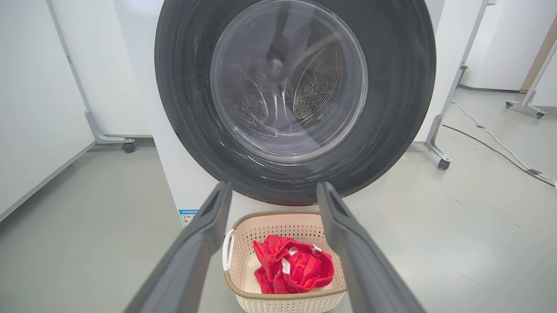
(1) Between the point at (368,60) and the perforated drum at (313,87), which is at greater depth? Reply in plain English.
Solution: The perforated drum at (313,87) is deeper.
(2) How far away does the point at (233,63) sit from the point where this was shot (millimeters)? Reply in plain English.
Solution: About 428 millimeters.
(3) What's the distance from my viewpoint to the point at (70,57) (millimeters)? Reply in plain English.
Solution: About 927 millimeters.
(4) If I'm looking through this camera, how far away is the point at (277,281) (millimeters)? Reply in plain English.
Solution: Its depth is about 422 millimeters.
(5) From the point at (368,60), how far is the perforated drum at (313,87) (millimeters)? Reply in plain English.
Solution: My estimate is 118 millimeters.
